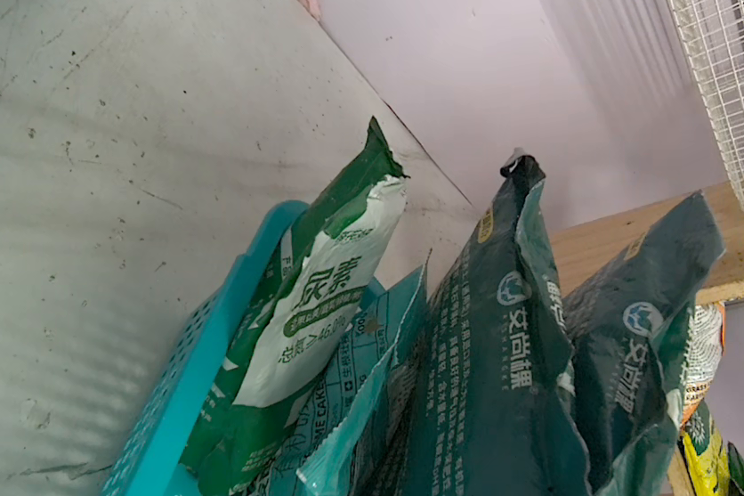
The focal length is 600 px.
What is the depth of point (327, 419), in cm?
32.7
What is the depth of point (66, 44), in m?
0.366
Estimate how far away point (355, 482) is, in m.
0.289
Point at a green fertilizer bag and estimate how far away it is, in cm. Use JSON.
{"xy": [303, 305], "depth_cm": 28.3}
